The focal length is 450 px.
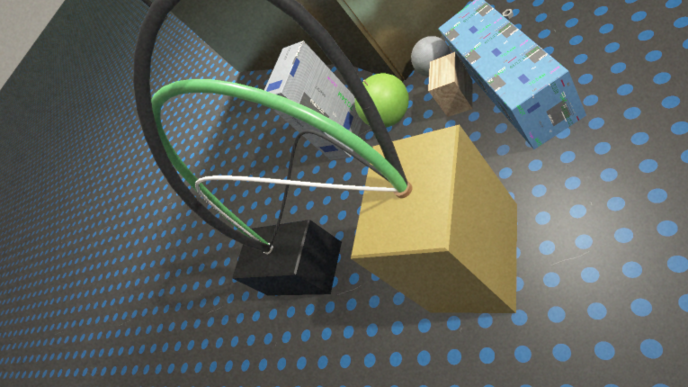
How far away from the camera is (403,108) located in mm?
640

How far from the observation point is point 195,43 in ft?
4.734

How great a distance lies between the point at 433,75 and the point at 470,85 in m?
0.060

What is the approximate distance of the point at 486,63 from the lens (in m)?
0.516

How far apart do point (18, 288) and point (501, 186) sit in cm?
138.9

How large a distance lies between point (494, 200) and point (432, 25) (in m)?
0.374

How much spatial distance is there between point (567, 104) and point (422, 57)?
227mm

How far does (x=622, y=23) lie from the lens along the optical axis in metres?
0.523

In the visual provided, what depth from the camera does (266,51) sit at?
946mm

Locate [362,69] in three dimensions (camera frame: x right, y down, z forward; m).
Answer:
(0.034, -0.219, 0.799)

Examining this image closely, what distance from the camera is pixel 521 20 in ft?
2.051

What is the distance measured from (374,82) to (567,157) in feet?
0.901

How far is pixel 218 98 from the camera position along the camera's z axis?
111.5 centimetres

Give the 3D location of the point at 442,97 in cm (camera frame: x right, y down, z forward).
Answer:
(12.9, -12.5, 58.8)

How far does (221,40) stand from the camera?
99.6 centimetres

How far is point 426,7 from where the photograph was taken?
0.678 metres

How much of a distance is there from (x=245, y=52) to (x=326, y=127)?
0.739 metres

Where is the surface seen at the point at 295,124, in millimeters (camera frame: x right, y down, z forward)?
(-70, -100, 657)
